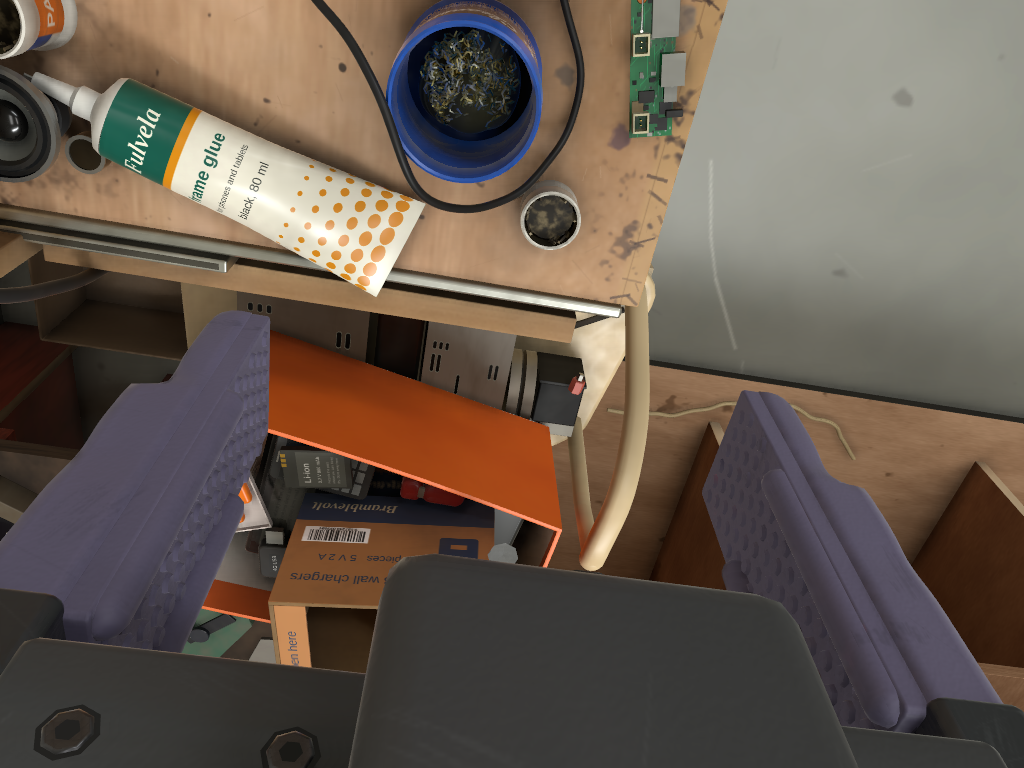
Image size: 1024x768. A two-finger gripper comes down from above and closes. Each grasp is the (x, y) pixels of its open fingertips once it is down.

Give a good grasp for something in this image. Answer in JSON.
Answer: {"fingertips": [[502, 245], [599, 175]]}

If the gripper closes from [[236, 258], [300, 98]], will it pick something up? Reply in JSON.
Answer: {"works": true}

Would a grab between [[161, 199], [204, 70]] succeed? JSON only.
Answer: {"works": true}

